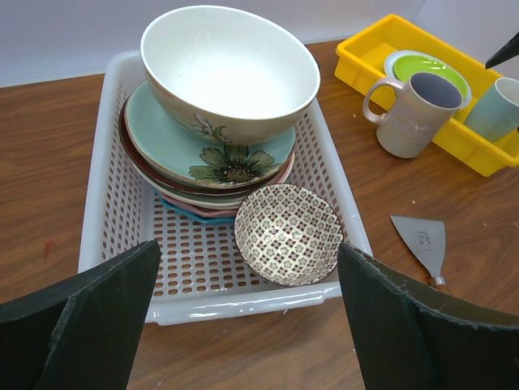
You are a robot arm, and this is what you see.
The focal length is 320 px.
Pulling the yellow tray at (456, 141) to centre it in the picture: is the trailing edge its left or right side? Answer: Right.
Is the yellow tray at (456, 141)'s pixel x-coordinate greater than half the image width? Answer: Yes.
